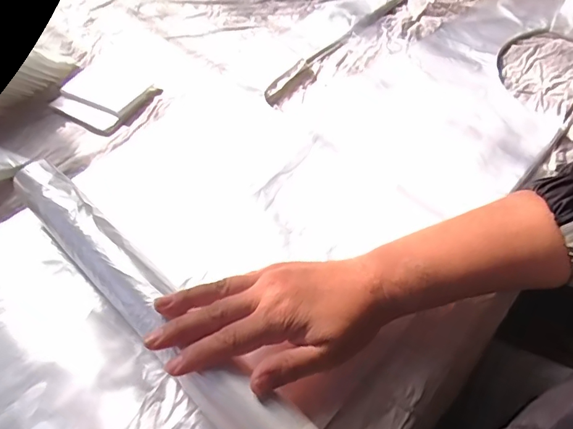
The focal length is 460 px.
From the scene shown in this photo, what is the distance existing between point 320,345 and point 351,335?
2.1 cm

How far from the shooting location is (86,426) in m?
0.295

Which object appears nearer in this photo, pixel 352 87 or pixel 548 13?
pixel 352 87

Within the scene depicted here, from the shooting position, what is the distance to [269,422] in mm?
269

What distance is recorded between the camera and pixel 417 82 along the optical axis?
492 millimetres

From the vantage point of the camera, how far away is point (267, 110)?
48.2 centimetres

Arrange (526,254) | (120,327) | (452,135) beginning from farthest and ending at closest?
(452,135)
(120,327)
(526,254)

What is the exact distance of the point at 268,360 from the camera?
27.4 centimetres

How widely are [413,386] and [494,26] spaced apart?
448mm

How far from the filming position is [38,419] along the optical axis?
300 mm

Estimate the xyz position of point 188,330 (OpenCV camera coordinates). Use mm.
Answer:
(-61, 72, 284)

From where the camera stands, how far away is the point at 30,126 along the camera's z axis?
1.581 ft

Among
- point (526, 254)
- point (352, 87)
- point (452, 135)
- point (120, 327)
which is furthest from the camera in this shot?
point (352, 87)

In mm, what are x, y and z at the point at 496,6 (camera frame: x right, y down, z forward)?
(261, -259, 569)

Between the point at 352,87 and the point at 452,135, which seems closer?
the point at 452,135

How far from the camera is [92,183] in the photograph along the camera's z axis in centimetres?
43.5

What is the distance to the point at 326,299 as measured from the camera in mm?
290

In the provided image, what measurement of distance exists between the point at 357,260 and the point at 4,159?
35.4 centimetres

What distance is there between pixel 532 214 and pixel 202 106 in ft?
1.113

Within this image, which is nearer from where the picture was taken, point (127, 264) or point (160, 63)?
point (127, 264)

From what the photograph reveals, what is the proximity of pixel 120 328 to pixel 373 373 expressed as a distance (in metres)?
0.180

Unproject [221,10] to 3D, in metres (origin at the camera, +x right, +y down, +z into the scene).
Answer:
(-0.086, -0.272, 0.608)

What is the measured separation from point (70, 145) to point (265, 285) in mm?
287
